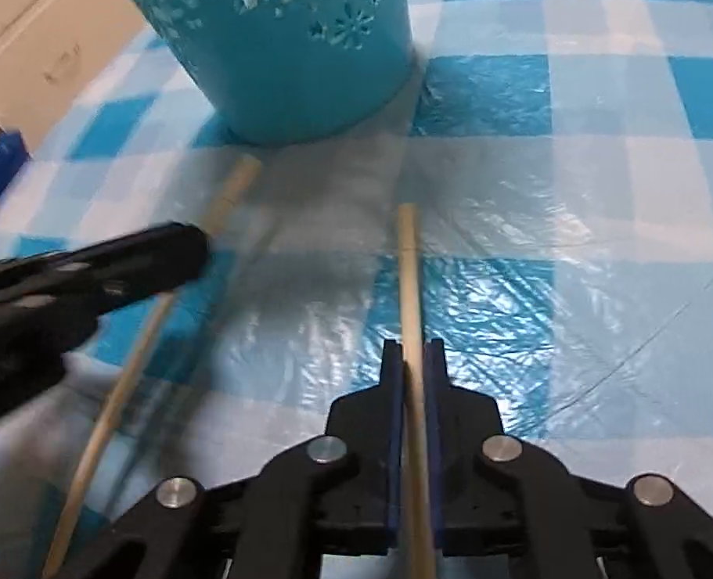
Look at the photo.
Operator: the depth at point <62, 79>? Answer in a sentence.
Robot: The depth at point <62, 79> is 103.7 cm.
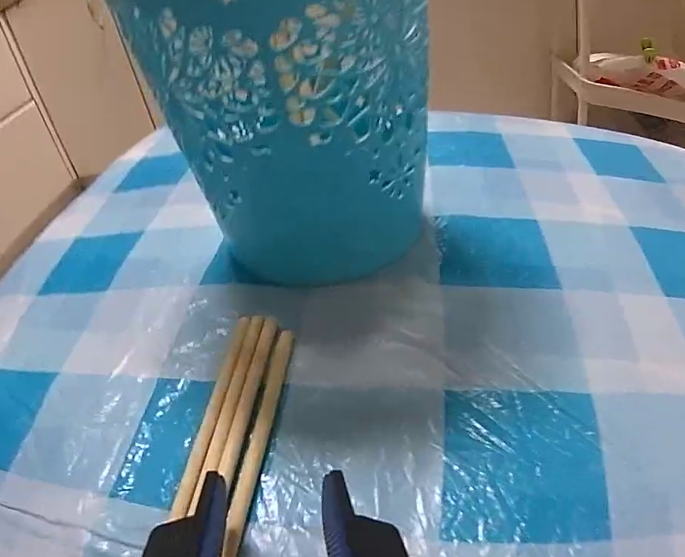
Operator: the depth at point <276, 206>? Answer in a sentence.
Robot: The depth at point <276, 206> is 18.0 cm.
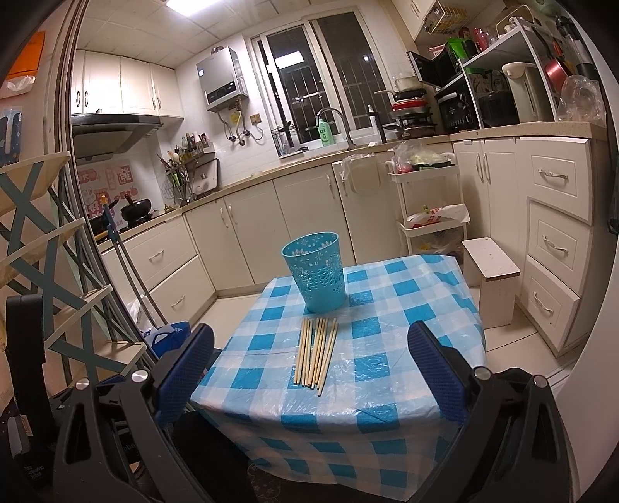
Operator: the depth at point <275, 349>? Answer in a sentence.
Robot: The depth at point <275, 349> is 46.6 cm.
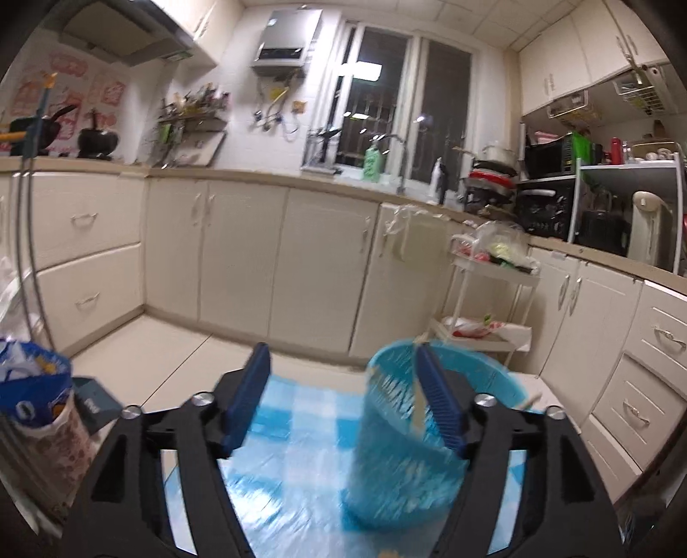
Operator: the depth at point <264, 313>? Answer in a sentence.
Robot: The depth at point <264, 313> is 114.1 cm.
